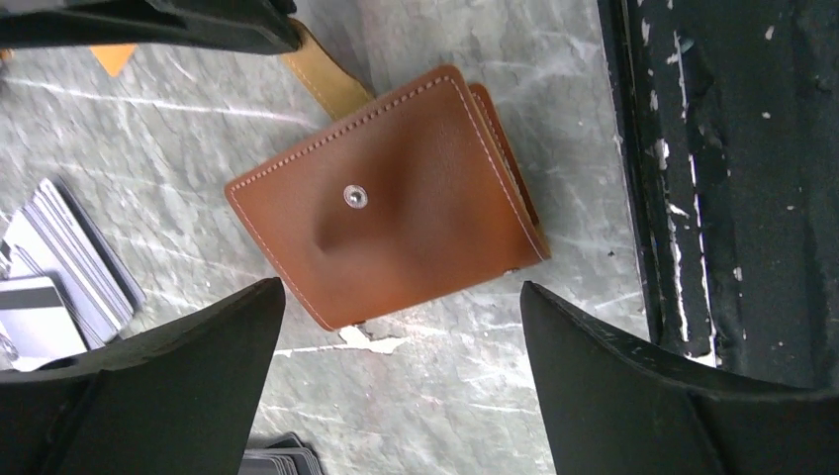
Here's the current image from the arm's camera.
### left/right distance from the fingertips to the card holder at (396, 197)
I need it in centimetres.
left by 0.2

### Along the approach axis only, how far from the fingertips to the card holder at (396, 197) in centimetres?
2.4

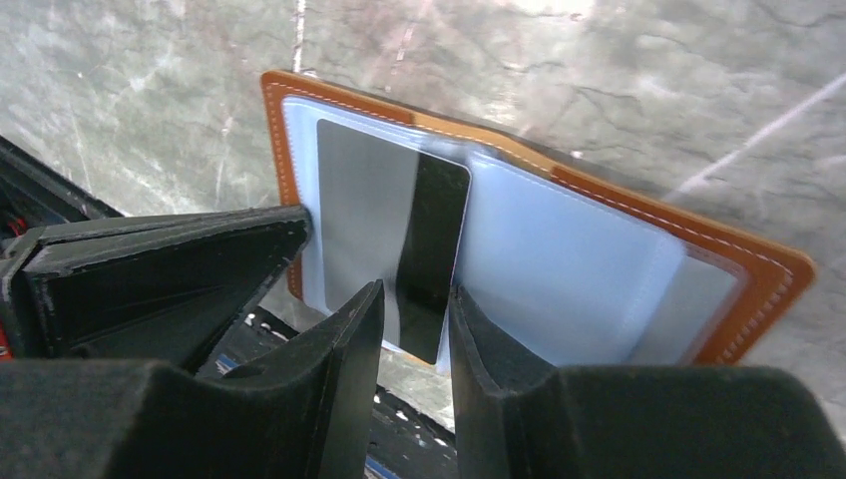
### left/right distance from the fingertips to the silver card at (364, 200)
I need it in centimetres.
left by 1.7

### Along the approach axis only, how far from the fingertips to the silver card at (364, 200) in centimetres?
2.5

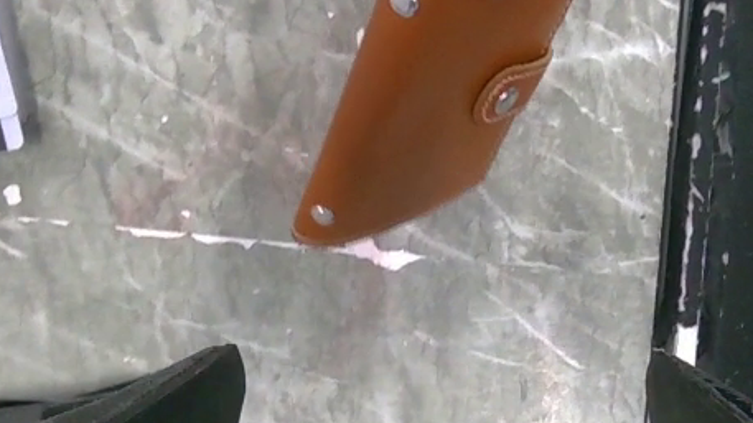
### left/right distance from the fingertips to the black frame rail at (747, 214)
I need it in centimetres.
right by 12.7

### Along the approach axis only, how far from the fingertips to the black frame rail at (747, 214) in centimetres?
14.2

